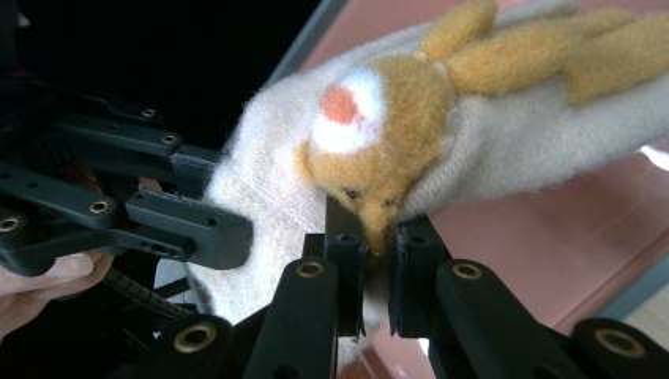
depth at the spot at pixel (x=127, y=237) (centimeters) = 11
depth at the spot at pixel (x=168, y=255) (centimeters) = 12
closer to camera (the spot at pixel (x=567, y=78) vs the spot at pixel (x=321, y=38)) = spot at pixel (x=567, y=78)
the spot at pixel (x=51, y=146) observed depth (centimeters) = 14
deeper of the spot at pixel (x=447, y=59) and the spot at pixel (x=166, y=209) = spot at pixel (x=166, y=209)
